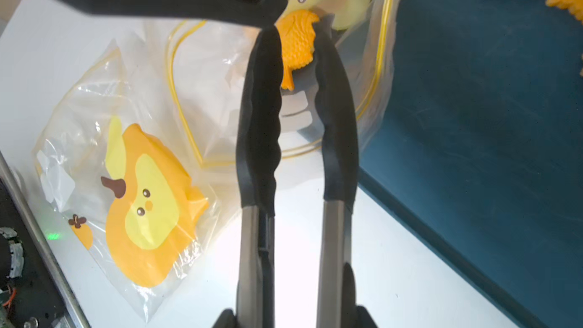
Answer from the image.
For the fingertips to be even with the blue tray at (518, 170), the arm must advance 0.100 m.
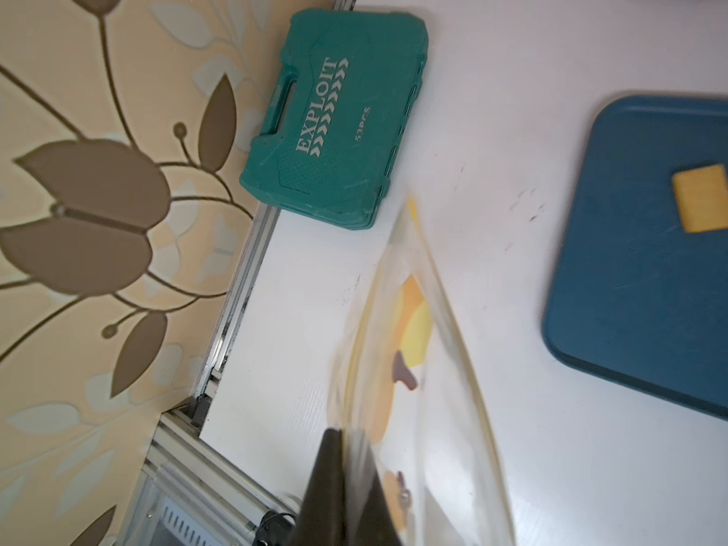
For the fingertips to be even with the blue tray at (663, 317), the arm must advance 0.176 m.
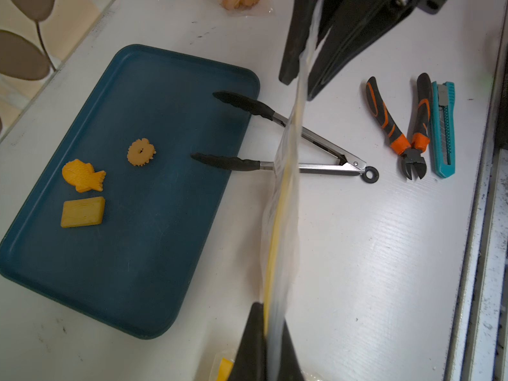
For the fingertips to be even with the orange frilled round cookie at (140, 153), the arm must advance 0.250 m.
